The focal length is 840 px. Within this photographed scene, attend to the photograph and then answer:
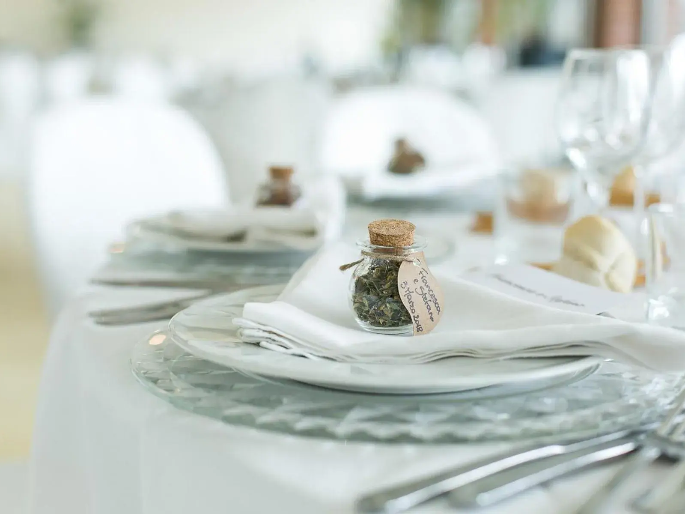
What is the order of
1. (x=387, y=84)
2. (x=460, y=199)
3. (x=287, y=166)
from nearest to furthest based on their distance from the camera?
(x=287, y=166)
(x=460, y=199)
(x=387, y=84)

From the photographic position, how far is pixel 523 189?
0.94 metres

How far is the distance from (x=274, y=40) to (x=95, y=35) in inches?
54.9

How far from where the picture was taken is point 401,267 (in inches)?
21.1

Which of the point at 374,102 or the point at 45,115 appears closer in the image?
the point at 45,115

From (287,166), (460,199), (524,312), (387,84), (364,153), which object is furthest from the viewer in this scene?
(387,84)

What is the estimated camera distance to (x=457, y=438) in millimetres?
404

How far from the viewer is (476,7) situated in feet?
18.9

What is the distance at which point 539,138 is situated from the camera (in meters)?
3.61

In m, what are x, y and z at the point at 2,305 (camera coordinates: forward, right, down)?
(3.50, -1.42, 0.20)

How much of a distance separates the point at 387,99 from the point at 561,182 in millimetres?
1227

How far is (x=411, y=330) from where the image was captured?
1.79 feet

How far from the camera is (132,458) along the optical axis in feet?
1.56

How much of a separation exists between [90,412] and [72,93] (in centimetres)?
419

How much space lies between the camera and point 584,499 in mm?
361

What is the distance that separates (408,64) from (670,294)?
5.31 meters

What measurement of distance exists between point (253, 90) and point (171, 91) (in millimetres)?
1846

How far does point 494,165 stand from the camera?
1.47m

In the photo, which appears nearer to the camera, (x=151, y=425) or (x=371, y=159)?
(x=151, y=425)

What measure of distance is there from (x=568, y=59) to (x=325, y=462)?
632mm

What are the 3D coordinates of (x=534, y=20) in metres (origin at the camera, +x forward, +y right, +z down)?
(5.18, 1.18, -1.45)

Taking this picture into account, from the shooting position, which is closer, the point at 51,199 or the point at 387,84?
the point at 51,199

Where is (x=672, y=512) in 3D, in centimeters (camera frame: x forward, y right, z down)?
(33, 13, 10)
